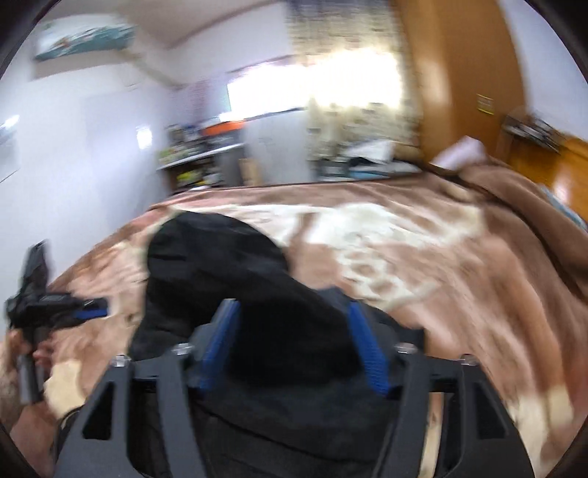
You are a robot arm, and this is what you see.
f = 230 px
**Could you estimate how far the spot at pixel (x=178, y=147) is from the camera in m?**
The spot at pixel (x=178, y=147) sits about 1.83 meters away.

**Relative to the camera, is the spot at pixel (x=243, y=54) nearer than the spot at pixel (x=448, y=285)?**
No

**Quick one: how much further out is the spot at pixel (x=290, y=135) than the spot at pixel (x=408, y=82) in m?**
About 0.63 meters further away.

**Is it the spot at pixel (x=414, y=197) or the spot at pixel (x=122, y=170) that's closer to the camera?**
the spot at pixel (x=414, y=197)

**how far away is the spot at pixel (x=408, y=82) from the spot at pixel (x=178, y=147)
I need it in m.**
~2.07 meters

